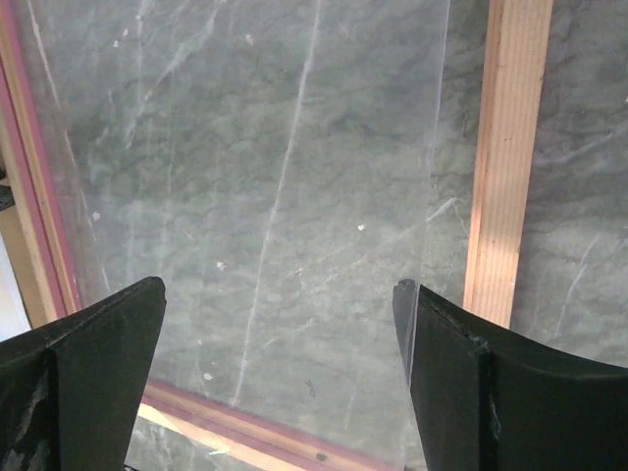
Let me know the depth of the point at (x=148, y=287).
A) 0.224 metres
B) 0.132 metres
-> B
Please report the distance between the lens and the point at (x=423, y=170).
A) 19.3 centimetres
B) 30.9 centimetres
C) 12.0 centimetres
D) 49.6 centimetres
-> A
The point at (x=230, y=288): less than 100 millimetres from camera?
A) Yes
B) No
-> B
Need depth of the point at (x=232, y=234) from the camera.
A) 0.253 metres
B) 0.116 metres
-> A
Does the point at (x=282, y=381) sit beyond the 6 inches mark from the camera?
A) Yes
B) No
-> A
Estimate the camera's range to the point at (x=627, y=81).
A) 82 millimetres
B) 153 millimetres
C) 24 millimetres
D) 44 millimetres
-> B
